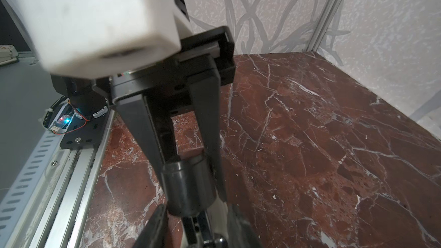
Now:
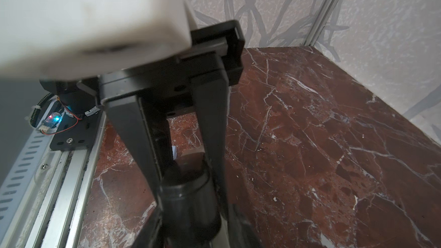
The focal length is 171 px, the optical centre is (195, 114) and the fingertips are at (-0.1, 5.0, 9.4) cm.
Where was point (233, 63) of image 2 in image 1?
[226, 64]
